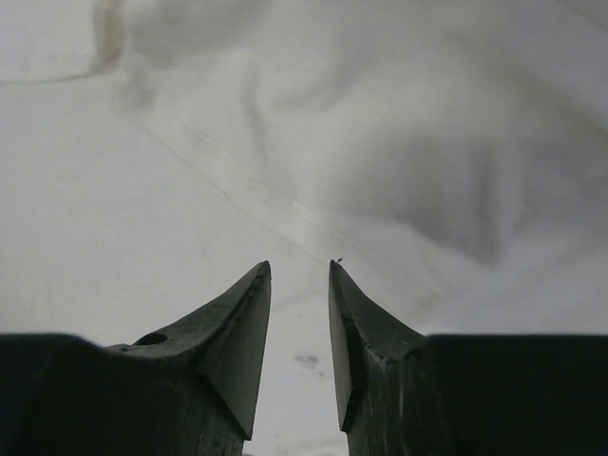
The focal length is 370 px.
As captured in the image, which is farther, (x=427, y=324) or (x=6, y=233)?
(x=6, y=233)

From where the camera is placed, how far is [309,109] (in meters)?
0.163

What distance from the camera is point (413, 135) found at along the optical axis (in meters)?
0.161

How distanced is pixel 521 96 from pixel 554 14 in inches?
1.13

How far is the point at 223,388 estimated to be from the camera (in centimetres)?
7.2

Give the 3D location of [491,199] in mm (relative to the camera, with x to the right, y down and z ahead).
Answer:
(81, -12, 167)

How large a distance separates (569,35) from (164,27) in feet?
0.523

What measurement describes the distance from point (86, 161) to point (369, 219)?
149 millimetres

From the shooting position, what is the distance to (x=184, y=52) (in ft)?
0.528

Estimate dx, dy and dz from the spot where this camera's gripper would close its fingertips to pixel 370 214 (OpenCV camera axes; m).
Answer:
(0.033, -0.024, 0.031)

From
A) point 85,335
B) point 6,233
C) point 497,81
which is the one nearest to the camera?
point 497,81

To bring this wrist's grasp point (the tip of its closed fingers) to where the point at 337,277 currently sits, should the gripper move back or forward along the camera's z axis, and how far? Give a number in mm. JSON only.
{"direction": "back", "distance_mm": 24}

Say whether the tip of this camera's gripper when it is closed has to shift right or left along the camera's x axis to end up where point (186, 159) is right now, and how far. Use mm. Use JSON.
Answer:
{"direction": "left", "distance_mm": 56}

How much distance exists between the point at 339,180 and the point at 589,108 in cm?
10.4

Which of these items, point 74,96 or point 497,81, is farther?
point 74,96

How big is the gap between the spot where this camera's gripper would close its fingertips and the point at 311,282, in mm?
57

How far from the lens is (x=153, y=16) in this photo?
156 mm

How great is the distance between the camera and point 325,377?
23.6 cm

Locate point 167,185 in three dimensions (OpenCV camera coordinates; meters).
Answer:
(-0.074, -0.021, 0.192)

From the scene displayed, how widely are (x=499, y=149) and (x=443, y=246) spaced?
2.02 inches

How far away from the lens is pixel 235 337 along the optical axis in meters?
0.082

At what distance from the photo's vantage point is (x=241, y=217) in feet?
0.633

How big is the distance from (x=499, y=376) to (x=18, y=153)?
246 millimetres

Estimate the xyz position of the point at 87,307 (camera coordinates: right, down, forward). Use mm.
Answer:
(-147, 53, 243)

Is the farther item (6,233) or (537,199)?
(6,233)

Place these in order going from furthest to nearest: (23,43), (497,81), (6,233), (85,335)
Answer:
(85,335)
(6,233)
(23,43)
(497,81)

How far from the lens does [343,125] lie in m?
0.164
